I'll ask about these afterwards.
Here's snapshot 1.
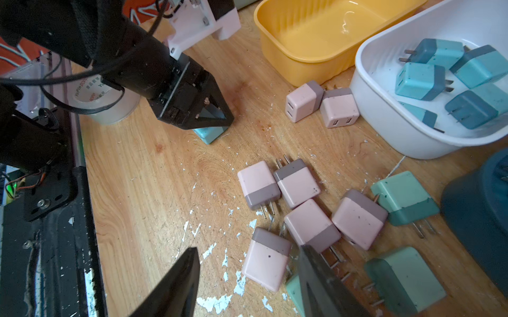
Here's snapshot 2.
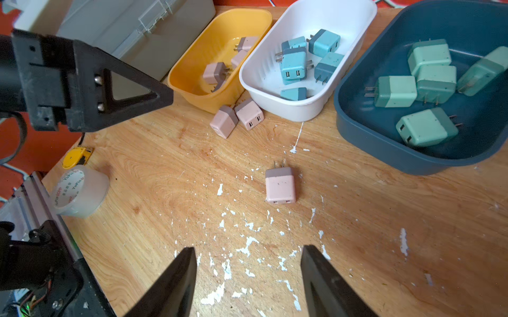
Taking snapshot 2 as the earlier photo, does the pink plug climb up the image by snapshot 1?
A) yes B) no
B)
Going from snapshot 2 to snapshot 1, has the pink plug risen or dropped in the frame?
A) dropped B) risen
A)
